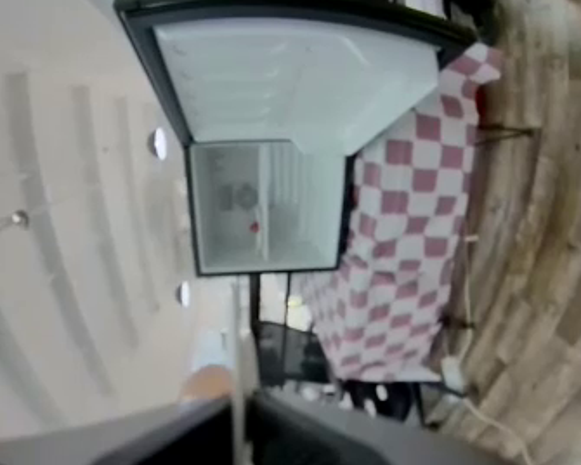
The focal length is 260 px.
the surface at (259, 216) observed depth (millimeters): 867
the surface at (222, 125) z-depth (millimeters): 564
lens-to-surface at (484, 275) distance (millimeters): 1107
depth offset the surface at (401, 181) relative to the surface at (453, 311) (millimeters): -564
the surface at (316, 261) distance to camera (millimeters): 846
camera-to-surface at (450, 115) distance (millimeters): 673
